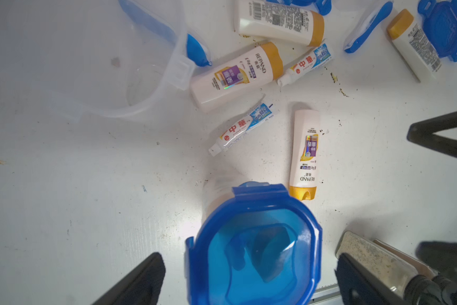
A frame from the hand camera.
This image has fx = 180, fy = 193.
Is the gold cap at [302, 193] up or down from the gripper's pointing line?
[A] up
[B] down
[B]
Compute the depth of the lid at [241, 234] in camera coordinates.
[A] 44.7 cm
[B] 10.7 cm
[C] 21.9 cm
[B]
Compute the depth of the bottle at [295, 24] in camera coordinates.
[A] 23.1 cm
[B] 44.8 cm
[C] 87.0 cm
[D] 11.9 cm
[A]
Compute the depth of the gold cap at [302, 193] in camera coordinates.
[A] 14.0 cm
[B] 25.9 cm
[B]
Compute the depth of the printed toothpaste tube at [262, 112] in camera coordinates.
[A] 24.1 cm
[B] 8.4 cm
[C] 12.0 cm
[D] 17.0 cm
[A]
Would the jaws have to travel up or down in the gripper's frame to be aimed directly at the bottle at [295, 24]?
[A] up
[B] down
[A]
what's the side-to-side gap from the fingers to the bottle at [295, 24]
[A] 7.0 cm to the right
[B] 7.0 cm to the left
[A]
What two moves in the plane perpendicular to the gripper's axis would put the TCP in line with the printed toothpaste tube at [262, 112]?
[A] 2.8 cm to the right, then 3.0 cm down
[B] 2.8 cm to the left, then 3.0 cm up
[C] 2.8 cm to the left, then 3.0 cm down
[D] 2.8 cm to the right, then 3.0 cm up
[D]
